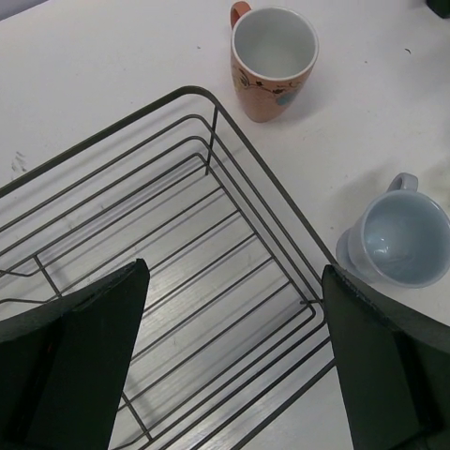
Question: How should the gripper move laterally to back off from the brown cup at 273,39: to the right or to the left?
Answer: left

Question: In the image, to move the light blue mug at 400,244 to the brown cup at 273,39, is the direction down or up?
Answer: up

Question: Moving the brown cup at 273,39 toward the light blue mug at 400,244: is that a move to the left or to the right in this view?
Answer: right

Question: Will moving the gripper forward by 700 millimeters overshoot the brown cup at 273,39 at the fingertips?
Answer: yes

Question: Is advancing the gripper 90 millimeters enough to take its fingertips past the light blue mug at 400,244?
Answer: no

